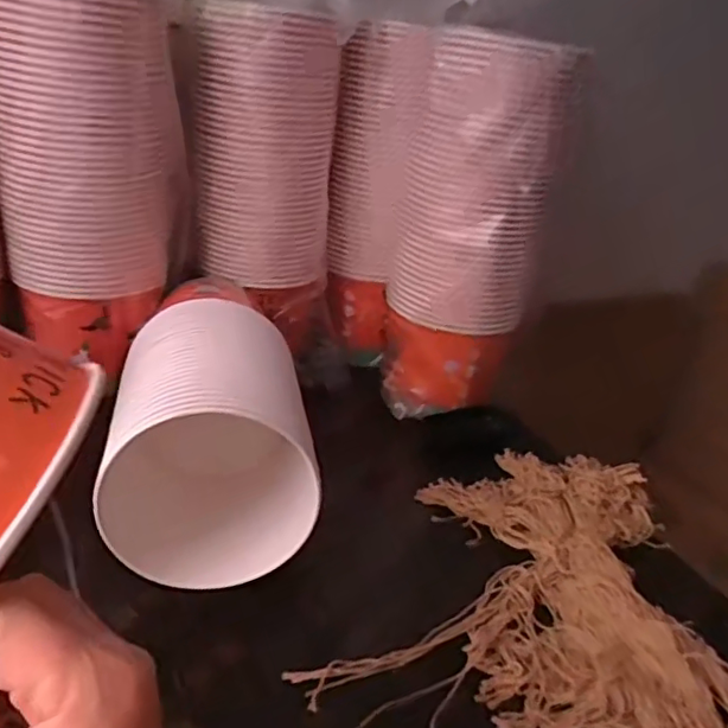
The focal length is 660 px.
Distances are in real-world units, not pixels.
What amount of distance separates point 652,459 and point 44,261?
1.421 metres

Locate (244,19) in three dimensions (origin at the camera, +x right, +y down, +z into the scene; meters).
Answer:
(-0.119, -0.343, 0.660)

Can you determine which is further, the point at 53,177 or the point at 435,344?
the point at 435,344

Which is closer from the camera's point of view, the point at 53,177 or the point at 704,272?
the point at 53,177

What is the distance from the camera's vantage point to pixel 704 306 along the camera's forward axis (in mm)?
1362

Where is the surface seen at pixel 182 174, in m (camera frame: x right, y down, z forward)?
(-0.196, -0.204, 0.714)

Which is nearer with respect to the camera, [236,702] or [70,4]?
[236,702]

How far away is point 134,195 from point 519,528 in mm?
501

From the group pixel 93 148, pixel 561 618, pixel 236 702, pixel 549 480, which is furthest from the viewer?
pixel 549 480

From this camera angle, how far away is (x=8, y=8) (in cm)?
58.5

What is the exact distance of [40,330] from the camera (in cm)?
72.5

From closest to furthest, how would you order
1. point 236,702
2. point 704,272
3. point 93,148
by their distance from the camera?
point 236,702 < point 93,148 < point 704,272

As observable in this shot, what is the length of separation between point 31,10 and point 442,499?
584 mm

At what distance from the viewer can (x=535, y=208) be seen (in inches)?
26.84

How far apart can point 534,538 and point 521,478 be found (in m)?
0.106

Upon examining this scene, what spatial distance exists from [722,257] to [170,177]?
101.7 centimetres

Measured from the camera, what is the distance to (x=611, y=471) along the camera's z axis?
705 millimetres

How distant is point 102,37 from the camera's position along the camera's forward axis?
23.14 inches

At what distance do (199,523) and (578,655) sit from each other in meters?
0.332

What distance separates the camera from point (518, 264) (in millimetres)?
702

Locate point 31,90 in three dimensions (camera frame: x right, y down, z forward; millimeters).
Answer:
(-303, -249, 604)

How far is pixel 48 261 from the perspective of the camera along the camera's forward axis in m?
0.686

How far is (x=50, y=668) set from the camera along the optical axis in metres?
0.195
